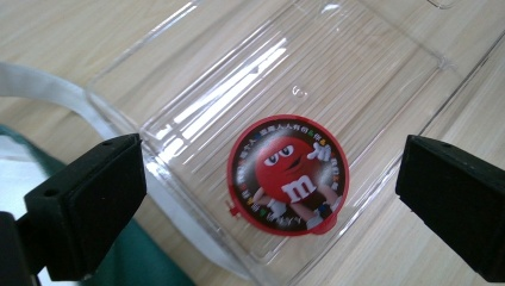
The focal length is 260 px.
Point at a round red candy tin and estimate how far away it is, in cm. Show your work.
Location: (288, 169)
Opposite edges: (288, 114), (288, 235)
Size in the image = 235 − 114 = 121 px
Actual size ≈ 6.4 cm
Depth = focal length × actual size / size in the image = 260 × 6.4 / 121 = 13.8 cm
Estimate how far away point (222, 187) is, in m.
0.211
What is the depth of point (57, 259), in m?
0.060
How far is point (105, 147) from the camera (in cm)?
8.1
